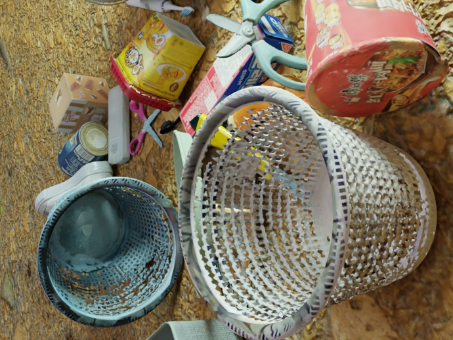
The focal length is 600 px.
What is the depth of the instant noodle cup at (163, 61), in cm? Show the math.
Endpoints: (173, 19), (131, 100)
True size ~ 14.7 cm
Apparent size = sqrt((173 - 131)**2 + (100 - 19)**2) = 91 px
Distance from the camera = focal length * true size / apparent size = 600 * 14.7 / 91 = 96.9 cm
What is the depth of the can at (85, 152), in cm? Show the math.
Endpoints: (57, 160), (108, 134)
True size ~ 11.3 cm
Apparent size = sqrt((108 - 57)**2 + (160 - 134)**2) = 57 px
Distance from the camera = focal length * true size / apparent size = 600 * 11.3 / 57 = 118.9 cm
